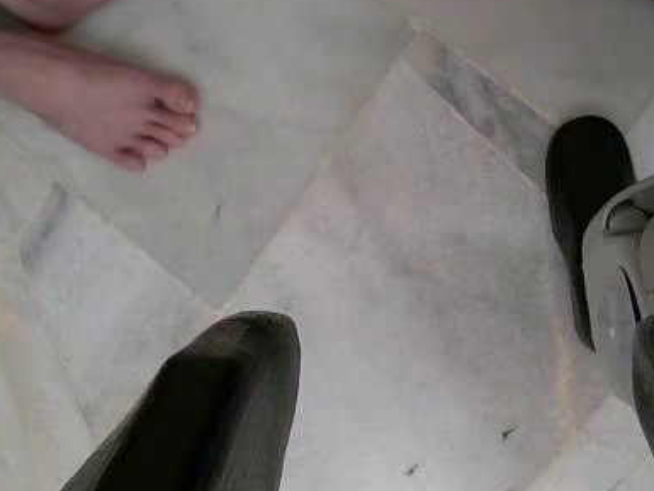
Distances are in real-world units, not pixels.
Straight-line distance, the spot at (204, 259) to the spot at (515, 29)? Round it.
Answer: It's about 14 inches.
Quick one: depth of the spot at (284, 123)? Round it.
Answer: The spot at (284, 123) sits about 25 inches away.
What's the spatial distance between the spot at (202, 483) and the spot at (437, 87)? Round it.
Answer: Looks like 23 inches.
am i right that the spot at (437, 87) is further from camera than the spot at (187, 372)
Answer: Yes
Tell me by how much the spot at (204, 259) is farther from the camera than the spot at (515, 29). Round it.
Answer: 4 inches behind.
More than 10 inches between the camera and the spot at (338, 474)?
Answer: Yes
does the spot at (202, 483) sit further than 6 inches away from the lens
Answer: No
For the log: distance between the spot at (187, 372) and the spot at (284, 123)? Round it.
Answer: Roughly 23 inches.
